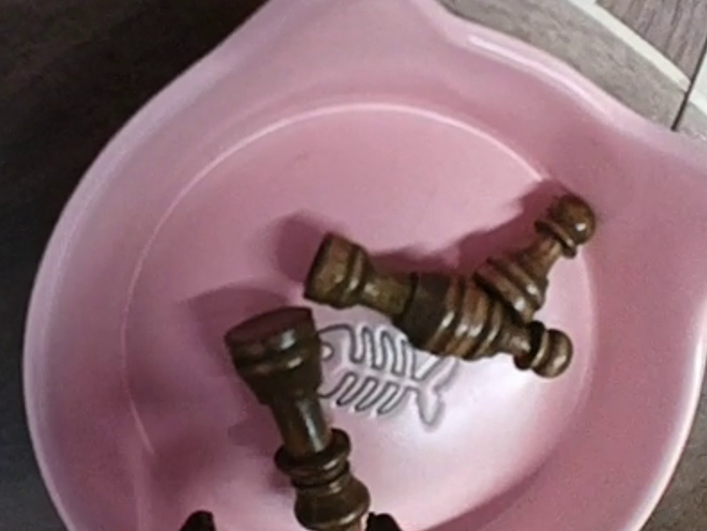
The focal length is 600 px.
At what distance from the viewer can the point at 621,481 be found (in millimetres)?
116

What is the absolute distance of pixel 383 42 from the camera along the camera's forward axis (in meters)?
0.087

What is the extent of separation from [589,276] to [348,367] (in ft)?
0.187

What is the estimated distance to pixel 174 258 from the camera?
11.8 centimetres

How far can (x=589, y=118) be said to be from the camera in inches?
3.80

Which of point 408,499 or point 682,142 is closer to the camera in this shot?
point 682,142

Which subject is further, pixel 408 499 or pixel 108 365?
pixel 408 499

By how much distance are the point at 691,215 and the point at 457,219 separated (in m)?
0.048

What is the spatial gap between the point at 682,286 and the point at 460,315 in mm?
44

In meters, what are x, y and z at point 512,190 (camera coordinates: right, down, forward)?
(0.034, -0.015, 0.124)

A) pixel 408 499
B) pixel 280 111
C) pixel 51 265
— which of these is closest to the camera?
pixel 51 265

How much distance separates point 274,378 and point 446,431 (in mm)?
44

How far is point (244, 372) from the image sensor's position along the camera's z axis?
4.38 inches

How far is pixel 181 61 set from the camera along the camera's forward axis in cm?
12.2

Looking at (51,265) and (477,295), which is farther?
(477,295)

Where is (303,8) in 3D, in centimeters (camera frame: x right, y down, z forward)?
(-0.6, -3.2, 7.0)

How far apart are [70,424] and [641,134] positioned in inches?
4.39

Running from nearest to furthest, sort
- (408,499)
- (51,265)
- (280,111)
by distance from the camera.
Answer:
1. (51,265)
2. (280,111)
3. (408,499)

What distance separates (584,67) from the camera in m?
0.109

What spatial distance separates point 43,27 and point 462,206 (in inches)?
4.00

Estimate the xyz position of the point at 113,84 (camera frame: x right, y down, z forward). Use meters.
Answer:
(-0.052, -0.040, 0.121)

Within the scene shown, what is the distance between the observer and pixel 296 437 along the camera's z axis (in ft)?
0.382

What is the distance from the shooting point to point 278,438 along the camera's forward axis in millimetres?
126
